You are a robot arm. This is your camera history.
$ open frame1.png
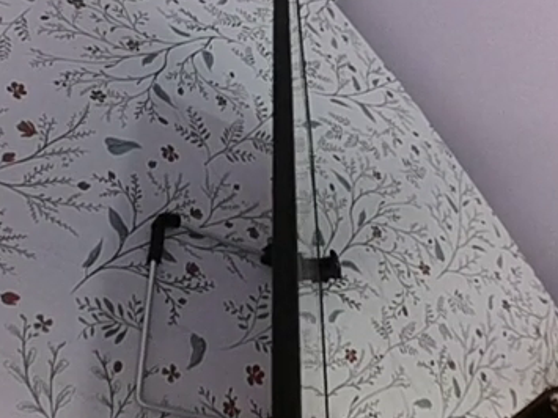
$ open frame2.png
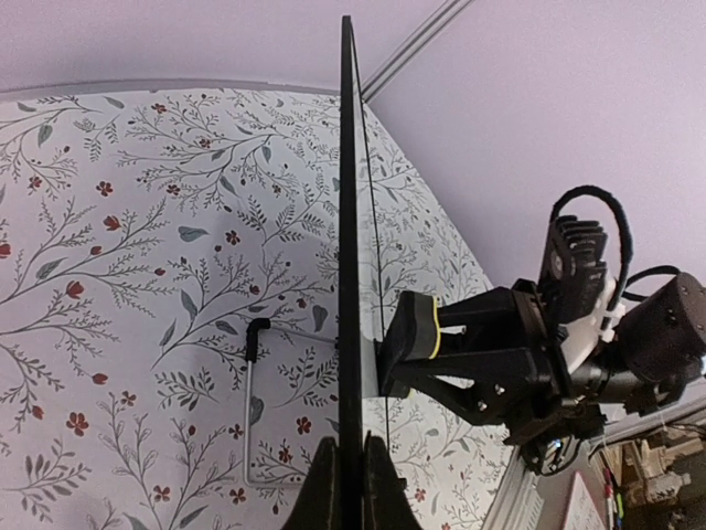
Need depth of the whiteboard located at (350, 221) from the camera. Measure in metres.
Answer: Looks like 0.120m.
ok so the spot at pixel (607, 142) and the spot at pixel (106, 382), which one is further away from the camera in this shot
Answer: The spot at pixel (607, 142) is the more distant one.
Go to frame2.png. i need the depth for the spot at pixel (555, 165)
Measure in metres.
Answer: Somewhere near 0.637m.
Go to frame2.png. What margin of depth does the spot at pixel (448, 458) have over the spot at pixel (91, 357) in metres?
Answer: Estimated 0.184m.
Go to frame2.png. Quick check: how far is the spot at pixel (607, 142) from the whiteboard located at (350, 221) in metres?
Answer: Somewhere around 0.685m.
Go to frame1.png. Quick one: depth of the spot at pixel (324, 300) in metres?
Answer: Around 0.473m.
